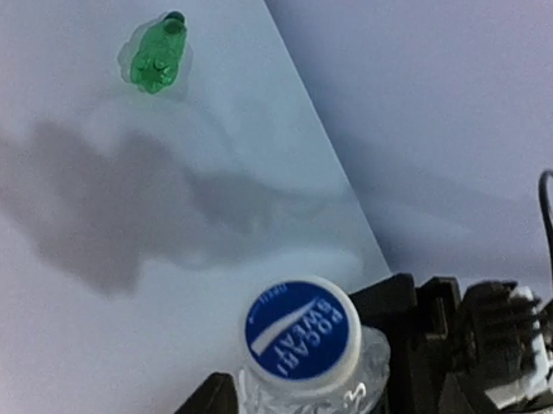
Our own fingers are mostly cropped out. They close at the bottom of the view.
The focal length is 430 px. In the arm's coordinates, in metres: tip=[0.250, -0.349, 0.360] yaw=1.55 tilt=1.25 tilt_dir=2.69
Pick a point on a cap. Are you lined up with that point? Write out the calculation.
Cap: pixel (303, 324)
Spot straight below the gripper: (19, 379)
Error right in the picture ≈ -0.014 m (measured parallel to the ground, though from here the point appears right of the landing spot)
Error up in the picture ≈ 0.016 m
Picture right, in the arm's axes = (cos(yaw), sin(yaw)) = (cos(1.55), sin(1.55)) = (0.021, 1.000)
Picture up, in the arm's axes = (-sin(yaw), cos(yaw)) = (-1.000, 0.021)
Move = error right · picture right + error up · picture up = -0.014 · (0.021, 1.000) + 0.016 · (-1.000, 0.021) = (-0.016, -0.014) m
Target = tip + move = (0.250, -0.349) + (-0.016, -0.014) = (0.234, -0.363) m
Distance to move = √((-0.016)² + (-0.014)²) = 0.021 m
Lined up (within 0.02 m)? 0.021 ≥ 0.02, so no
